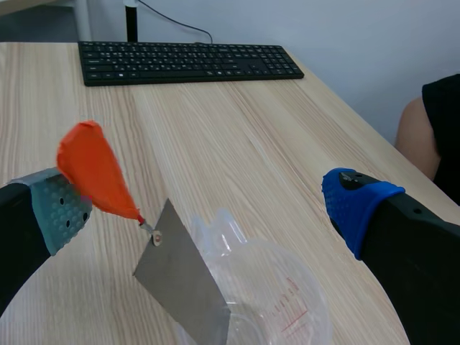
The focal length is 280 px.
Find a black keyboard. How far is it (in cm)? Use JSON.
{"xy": [109, 62], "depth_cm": 45.4}
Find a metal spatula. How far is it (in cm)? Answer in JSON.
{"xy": [171, 269], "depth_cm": 14.6}
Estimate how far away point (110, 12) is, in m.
0.75
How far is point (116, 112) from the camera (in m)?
0.40
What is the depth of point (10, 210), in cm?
7.6
